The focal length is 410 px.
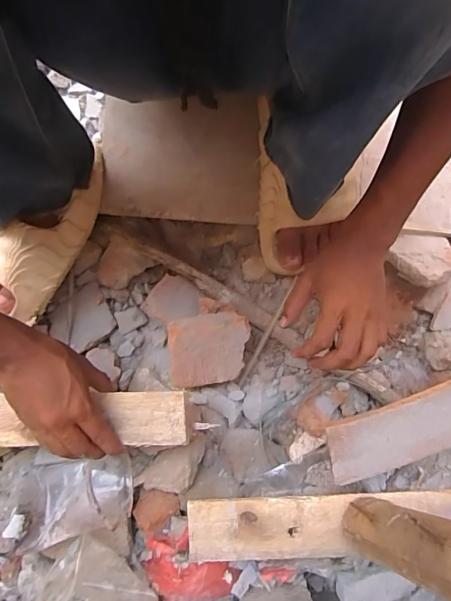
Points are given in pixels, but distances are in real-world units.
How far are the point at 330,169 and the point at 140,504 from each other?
0.44m

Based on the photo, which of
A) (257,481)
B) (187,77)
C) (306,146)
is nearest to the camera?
(306,146)

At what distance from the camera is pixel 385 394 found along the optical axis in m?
0.52

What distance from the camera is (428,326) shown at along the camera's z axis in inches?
22.00

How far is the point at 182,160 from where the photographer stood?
0.55 m

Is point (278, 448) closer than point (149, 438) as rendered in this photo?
No

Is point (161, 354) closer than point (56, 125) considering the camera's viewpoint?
No

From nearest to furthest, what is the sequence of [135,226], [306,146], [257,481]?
[306,146] < [257,481] < [135,226]

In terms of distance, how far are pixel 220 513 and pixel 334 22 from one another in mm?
429

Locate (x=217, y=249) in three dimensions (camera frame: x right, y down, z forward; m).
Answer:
(-0.011, -0.073, 0.589)

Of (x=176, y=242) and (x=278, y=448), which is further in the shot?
(x=176, y=242)

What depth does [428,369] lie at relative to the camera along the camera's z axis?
0.54 m

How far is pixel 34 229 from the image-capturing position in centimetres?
48.3

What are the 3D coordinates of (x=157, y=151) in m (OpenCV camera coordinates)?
(-0.090, -0.197, 0.549)

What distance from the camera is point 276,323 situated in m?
0.54

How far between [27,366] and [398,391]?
450 mm

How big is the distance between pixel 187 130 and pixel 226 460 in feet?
1.43

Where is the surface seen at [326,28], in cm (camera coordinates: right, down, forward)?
(5.8, -15.5, 23.9)

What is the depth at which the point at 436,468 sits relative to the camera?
0.49m

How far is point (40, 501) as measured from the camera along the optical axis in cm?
47.9

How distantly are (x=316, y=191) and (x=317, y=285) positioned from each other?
0.09 metres

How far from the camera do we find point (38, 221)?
1.622 feet

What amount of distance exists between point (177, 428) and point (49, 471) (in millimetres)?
202
